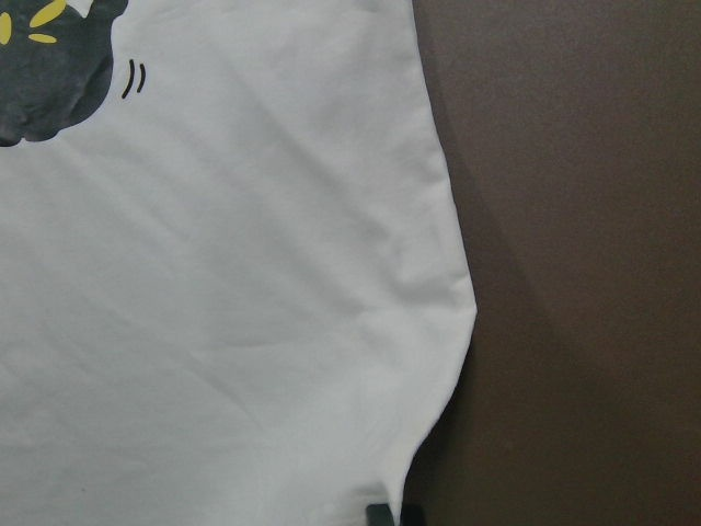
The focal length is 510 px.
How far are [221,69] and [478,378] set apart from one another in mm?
199

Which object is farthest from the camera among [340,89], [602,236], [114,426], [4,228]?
[4,228]

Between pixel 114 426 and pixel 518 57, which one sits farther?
pixel 114 426

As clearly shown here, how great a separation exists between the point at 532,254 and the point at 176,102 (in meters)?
0.196

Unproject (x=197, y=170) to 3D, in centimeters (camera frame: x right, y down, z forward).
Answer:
(-8.0, -4.7, 26.4)

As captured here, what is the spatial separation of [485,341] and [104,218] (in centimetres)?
21.1

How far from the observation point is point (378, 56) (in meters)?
0.243

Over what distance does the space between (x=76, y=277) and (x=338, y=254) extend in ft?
0.499

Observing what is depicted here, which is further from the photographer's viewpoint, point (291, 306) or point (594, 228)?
point (291, 306)

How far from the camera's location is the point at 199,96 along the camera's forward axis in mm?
265

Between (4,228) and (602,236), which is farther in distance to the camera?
(4,228)

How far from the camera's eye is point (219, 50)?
0.864 ft

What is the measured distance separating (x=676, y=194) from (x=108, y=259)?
276 mm

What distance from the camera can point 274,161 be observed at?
253 mm

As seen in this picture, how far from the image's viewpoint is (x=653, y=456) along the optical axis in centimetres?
20.6

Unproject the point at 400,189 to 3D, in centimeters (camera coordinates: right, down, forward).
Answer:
(2.3, -3.4, 23.7)

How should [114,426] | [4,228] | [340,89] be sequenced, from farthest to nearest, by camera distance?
[4,228], [114,426], [340,89]

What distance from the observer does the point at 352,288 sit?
0.241 meters

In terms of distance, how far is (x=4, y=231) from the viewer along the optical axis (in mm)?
296

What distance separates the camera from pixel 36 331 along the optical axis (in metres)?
0.286

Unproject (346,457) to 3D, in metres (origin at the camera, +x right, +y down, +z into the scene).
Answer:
(-0.002, 0.088, 0.227)

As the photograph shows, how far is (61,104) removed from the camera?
288 millimetres

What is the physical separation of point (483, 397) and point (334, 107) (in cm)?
15.2
